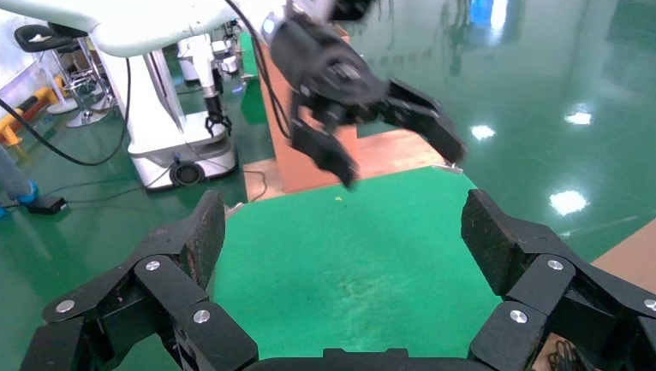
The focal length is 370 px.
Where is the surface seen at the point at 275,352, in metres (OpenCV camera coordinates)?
(-0.086, 0.272, 0.604)

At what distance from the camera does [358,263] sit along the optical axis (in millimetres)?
761

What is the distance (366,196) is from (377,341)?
408mm

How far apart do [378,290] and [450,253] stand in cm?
18.2

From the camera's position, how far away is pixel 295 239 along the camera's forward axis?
825mm

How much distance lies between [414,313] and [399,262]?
0.124m

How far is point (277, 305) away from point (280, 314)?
0.021m

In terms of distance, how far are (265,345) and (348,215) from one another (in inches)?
14.46

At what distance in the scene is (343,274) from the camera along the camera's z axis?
73.6cm

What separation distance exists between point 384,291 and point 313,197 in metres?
0.335

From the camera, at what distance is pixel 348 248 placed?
31.38 inches

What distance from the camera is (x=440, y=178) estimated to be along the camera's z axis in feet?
3.311

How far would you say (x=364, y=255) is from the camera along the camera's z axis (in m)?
0.779

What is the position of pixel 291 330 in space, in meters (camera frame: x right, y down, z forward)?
(-0.063, 0.249, 0.638)

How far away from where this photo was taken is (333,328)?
2.089ft

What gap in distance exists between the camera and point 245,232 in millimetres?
851

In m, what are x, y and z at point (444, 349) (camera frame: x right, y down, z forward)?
(0.186, 0.263, 0.599)

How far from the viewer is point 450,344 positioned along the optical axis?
60.6cm
